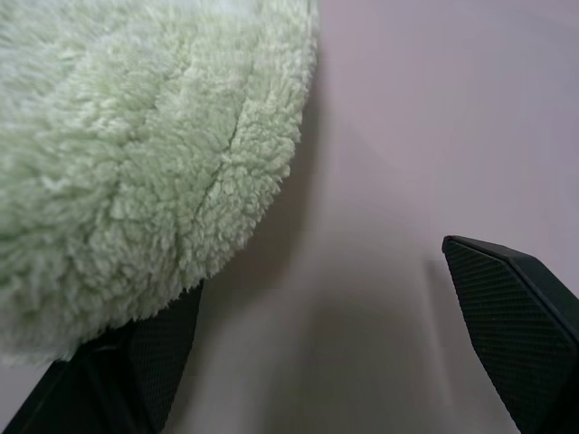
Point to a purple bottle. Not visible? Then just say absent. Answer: absent
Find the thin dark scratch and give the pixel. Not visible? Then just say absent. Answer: absent
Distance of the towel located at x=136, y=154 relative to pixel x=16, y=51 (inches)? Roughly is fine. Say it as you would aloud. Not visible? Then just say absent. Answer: One inch.
